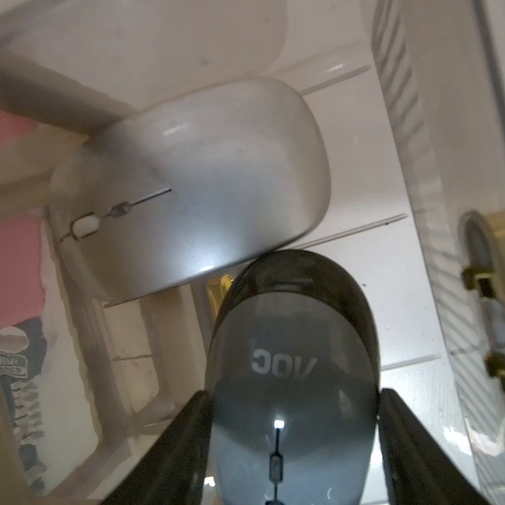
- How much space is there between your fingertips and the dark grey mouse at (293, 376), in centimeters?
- 1.8 cm
